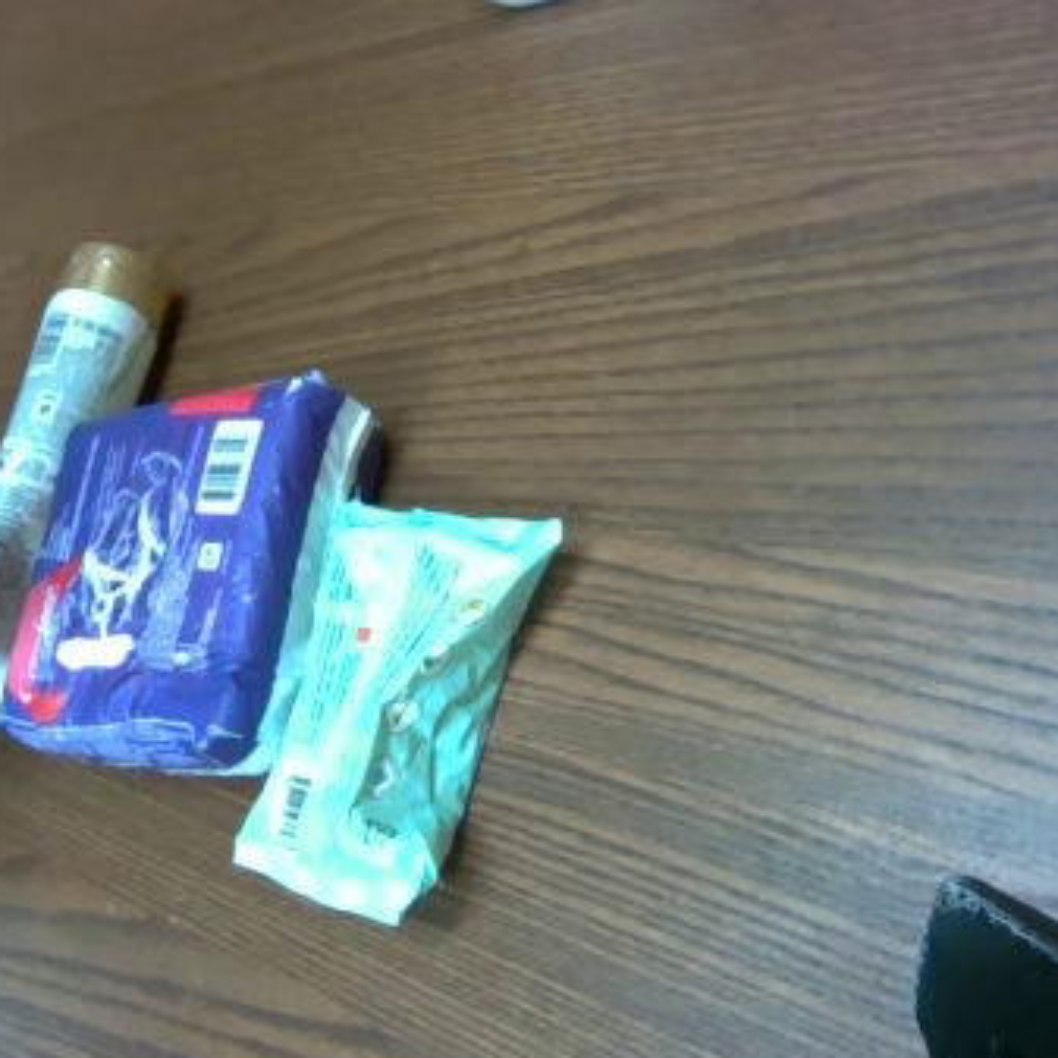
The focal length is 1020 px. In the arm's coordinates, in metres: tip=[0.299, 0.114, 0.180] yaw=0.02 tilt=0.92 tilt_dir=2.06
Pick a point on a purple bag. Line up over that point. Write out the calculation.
Purple bag: at (205, 481)
Where the gripper would land: (822, 939)
Offset right in the image ≈ -0.166 m
Offset up in the image ≈ 0.140 m
Image right, in the arm's axes = (cos(yaw), sin(yaw)) = (cos(0.02), sin(0.02)) = (1.000, 0.020)
Image up, in the arm's axes = (-sin(yaw), cos(yaw)) = (-0.020, 1.000)
Move = offset right × image right + offset up × image up = -0.166 × (1.000, 0.020) + 0.140 × (-0.020, 1.000) = (-0.169, 0.137) m
New position = tip + move = (0.299, 0.114) + (-0.169, 0.137) = (0.130, 0.251) m
Length of the move = √((-0.169)² + 0.137²) = 0.218 m
Lined up already (within 0.02 m)? 0.218 ≥ 0.02, so no
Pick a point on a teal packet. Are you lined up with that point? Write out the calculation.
Teal packet: at (428, 576)
Where the gripper would land: (822, 939)
Offset right in the image ≈ -0.097 m
Offset up in the image ≈ 0.104 m
Image right, in the arm's axes = (cos(yaw), sin(yaw)) = (cos(0.02), sin(0.02)) = (1.000, 0.020)
Image up, in the arm's axes = (-sin(yaw), cos(yaw)) = (-0.020, 1.000)
Move = offset right × image right + offset up × image up = -0.097 × (1.000, 0.020) + 0.104 × (-0.020, 1.000) = (-0.099, 0.102) m
New position = tip + move = (0.299, 0.114) + (-0.099, 0.102) = (0.200, 0.216) m
Length of the move = √((-0.099)² + 0.102²) = 0.142 m
Lined up (within 0.02 m)? 0.142 ≥ 0.02, so no
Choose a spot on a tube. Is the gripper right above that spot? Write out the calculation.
Tube: at (102, 315)
Where the gripper would land: (822, 939)
Offset right in the image ≈ -0.241 m
Offset up in the image ≈ 0.236 m
Image right, in the arm's axes = (cos(yaw), sin(yaw)) = (cos(0.02), sin(0.02)) = (1.000, 0.020)
Image up, in the arm's axes = (-sin(yaw), cos(yaw)) = (-0.020, 1.000)
Move = offset right × image right + offset up × image up = -0.241 × (1.000, 0.020) + 0.236 × (-0.020, 1.000) = (-0.246, 0.231) m
New position = tip + move = (0.299, 0.114) + (-0.246, 0.231) = (0.053, 0.345) m
Length of the move = √((-0.246)² + 0.231²) = 0.337 m
Lined up (within 0.02 m)? 0.337 ≥ 0.02, so no
